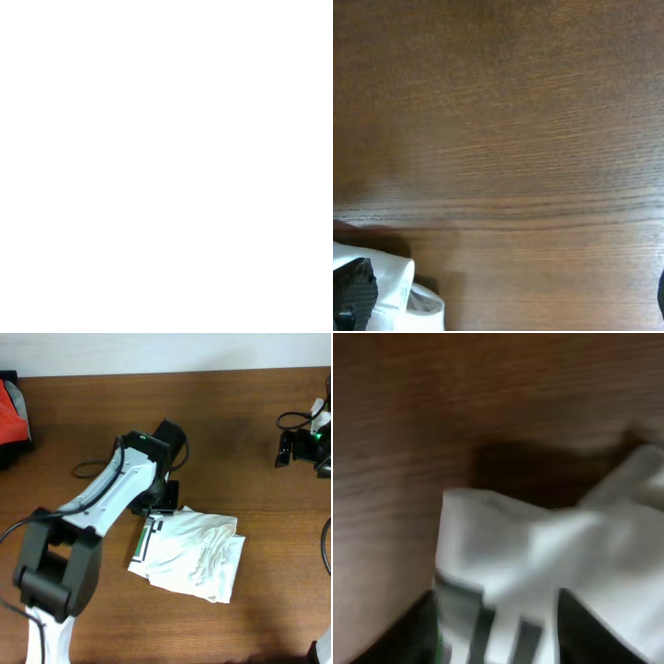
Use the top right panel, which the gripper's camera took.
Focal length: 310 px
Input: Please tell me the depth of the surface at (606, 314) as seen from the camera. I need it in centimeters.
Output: 24.1 centimeters
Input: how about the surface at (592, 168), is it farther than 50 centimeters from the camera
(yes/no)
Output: No
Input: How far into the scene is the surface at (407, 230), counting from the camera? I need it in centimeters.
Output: 25.4 centimeters
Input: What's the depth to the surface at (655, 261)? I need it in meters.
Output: 0.211 meters
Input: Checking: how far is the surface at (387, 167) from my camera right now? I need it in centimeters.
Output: 23.4 centimeters
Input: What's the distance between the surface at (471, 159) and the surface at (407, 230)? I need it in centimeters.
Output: 9.0 centimeters
